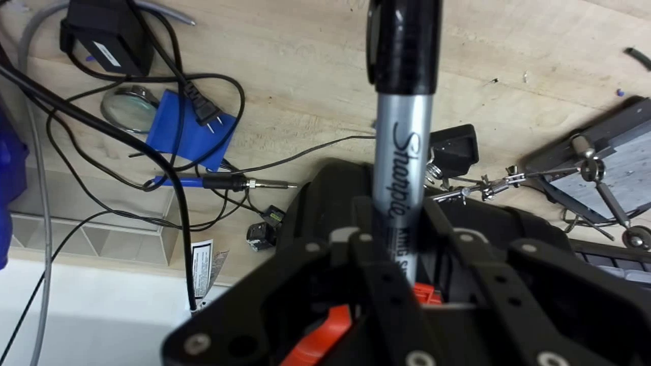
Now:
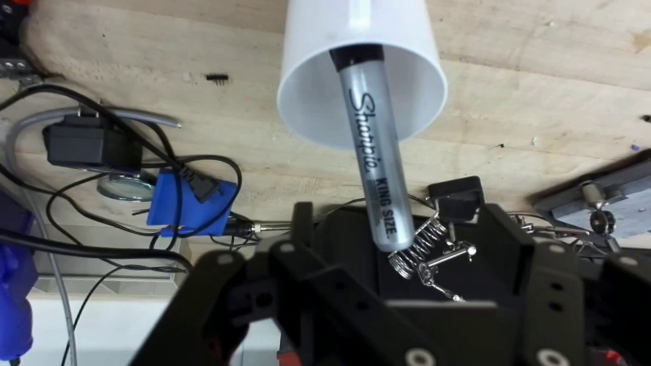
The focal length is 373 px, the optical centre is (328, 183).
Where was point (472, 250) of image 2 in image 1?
[465, 191]
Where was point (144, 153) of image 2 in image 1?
[154, 61]
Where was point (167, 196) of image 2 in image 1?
[169, 117]
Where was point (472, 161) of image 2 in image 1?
[467, 102]
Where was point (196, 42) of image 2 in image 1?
out of view
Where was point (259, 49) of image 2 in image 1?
out of view
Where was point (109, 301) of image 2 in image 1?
[88, 267]
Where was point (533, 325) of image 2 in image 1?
on the gripper
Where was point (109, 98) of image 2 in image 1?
out of view
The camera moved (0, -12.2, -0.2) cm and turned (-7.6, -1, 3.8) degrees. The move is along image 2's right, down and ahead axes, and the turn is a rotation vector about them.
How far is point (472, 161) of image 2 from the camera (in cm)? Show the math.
Match in image 1: (467, 102)
Lens distortion: small
Without the rotation = (467, 102) rotated by (7.6, 1, -3.8) degrees = (473, 38)
Shift in y = 38 - 161 = -123 px
Pixels from centre = 38 - 183 = -145 px
Depth = (focal length · move down - pixels from centre · move ahead) / shift = (373 · (-12.2) - (-145) · (-0.2)) / (-123) = (-4550.6 - 29) / (-123) = -4579.6 / (-123) = 37.2 cm
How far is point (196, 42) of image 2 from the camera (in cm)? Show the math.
Match in image 1: out of view, so can't triangulate
Depth ≈ 23.3 cm
